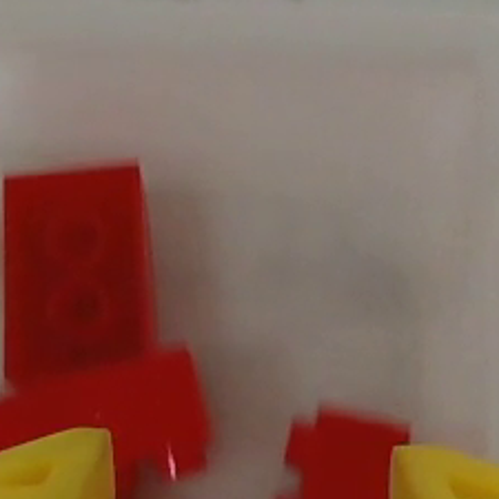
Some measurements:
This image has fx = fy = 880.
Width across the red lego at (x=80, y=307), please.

Probably around 3 cm.

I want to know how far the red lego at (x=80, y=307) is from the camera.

Roughly 19 cm from the viewpoint.

